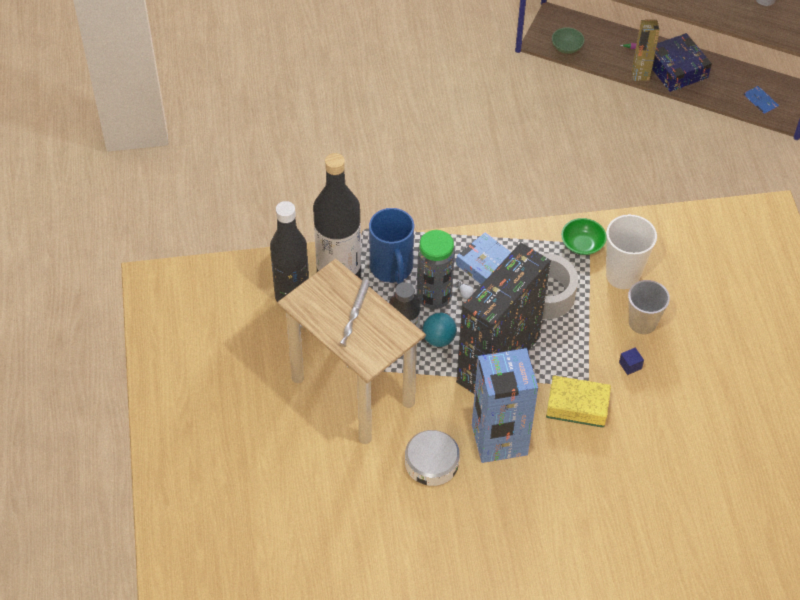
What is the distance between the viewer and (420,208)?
12.827ft

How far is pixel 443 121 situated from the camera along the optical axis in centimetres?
408.3

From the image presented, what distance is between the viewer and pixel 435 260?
246.5 centimetres

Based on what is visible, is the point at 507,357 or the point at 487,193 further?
the point at 487,193

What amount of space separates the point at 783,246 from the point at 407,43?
1.82 m

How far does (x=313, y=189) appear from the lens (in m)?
3.94

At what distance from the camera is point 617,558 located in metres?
2.31

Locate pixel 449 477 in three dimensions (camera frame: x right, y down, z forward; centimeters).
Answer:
(7.7, 27.5, 237.6)

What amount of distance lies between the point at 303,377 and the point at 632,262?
0.57 metres

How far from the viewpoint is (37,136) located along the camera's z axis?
4.04 metres

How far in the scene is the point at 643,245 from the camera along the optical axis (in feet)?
8.47

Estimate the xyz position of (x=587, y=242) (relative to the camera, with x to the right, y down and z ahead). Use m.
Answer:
(0.325, -0.100, 2.658)

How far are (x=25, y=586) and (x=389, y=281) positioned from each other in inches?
48.40

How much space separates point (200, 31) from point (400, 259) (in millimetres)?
1955

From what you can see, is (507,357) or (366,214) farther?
(366,214)

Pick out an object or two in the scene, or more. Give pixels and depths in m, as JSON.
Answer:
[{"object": "bowl", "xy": [583, 236], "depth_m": 2.666}, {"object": "box", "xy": [504, 405], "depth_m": 2.276}]

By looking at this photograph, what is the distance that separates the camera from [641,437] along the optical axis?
2.44 m

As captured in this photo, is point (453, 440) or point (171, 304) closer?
point (453, 440)
